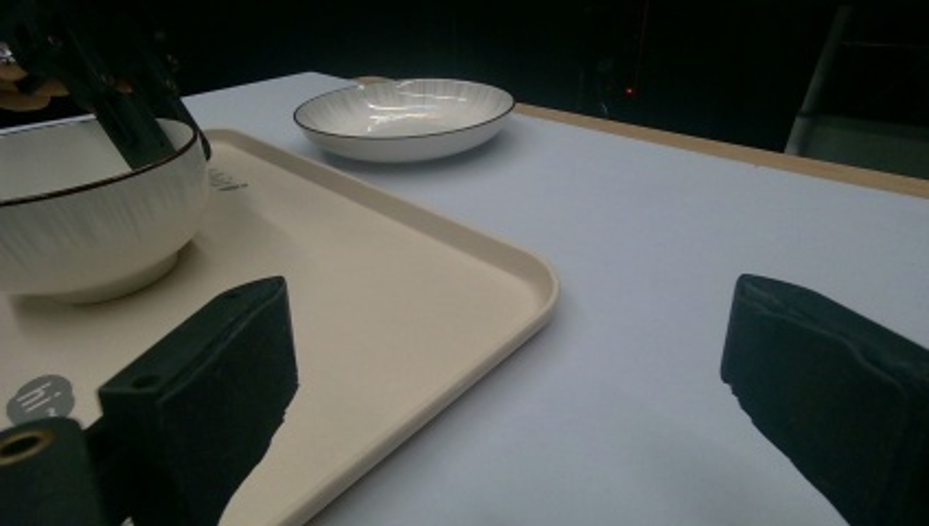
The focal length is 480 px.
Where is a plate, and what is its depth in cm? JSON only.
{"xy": [404, 115], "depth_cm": 45.0}
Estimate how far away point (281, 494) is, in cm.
14.0
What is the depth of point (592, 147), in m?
0.378
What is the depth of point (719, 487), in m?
0.139
